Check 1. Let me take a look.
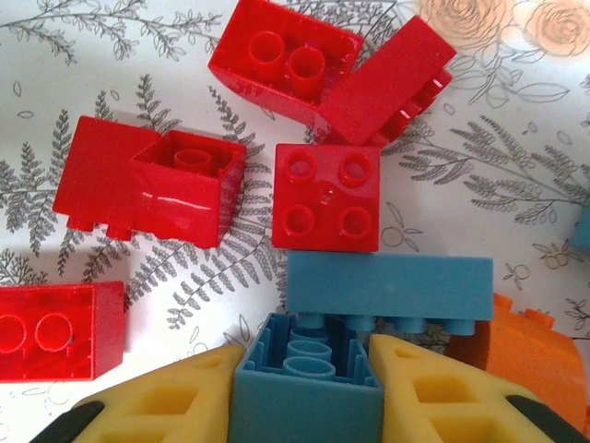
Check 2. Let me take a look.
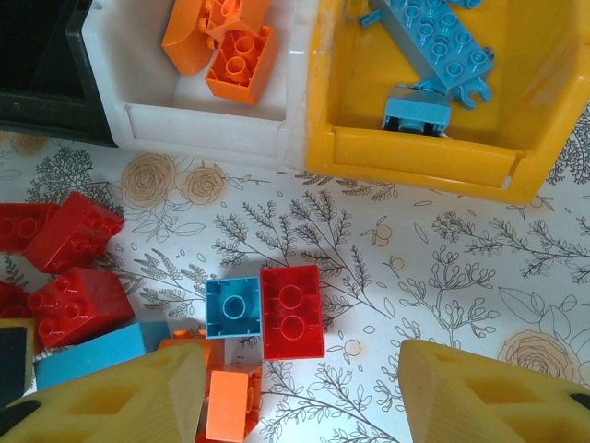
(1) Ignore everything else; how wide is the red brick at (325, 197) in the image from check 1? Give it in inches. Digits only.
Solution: 1.2
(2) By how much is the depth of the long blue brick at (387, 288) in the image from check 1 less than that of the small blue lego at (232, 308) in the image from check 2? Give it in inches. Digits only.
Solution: 3.4
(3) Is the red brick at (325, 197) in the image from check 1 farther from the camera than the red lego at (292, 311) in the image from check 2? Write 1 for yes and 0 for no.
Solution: 0
